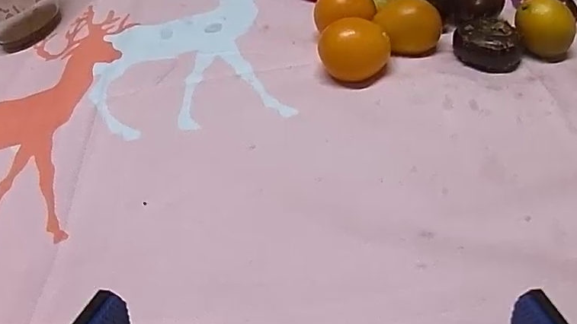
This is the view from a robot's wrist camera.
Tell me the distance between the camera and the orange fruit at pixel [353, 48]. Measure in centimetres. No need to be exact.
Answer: about 24 cm
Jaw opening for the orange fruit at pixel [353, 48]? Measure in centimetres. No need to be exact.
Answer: about 4 cm
